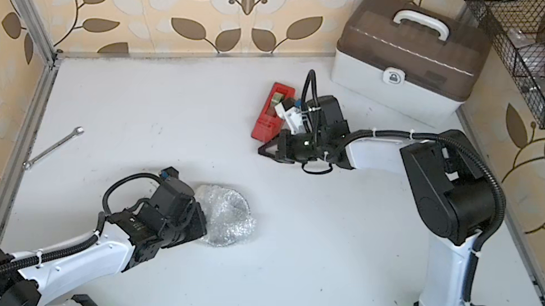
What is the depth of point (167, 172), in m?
0.822
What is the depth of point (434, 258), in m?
0.605
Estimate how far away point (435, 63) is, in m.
0.918
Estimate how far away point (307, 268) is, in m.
0.846
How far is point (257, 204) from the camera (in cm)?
93.6
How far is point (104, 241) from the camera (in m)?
0.582
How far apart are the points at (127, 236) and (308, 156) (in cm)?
42.5
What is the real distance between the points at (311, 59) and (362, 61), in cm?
21.4
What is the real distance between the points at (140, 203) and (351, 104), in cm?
65.8
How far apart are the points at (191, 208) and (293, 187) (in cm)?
29.6
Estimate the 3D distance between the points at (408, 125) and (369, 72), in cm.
18.7
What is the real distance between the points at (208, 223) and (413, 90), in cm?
56.8
